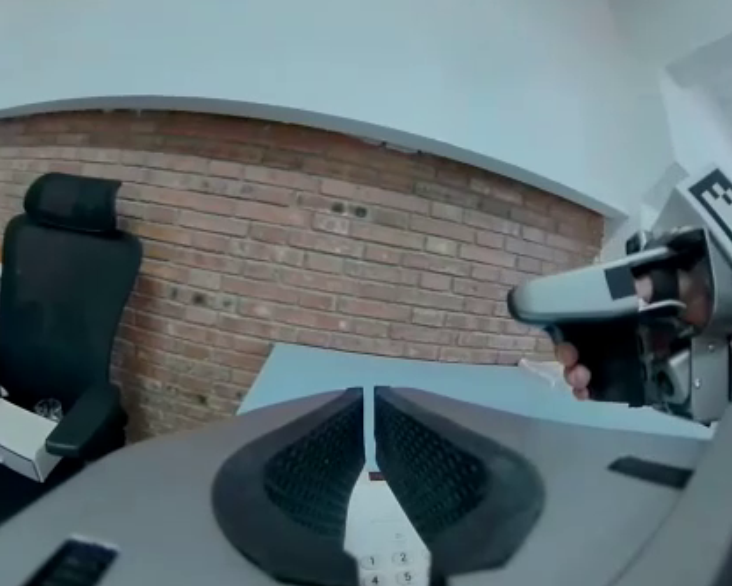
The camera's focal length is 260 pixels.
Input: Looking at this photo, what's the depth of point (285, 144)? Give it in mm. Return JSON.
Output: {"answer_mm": 723}
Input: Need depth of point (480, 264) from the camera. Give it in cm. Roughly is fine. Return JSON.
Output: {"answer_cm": 87}
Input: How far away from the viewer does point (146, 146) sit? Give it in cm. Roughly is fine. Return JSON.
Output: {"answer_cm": 65}
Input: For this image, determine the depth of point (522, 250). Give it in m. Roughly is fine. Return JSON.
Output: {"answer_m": 0.89}
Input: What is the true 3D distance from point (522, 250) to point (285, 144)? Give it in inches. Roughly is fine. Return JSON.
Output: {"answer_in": 35}
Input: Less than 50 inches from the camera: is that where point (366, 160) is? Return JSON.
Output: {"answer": true}
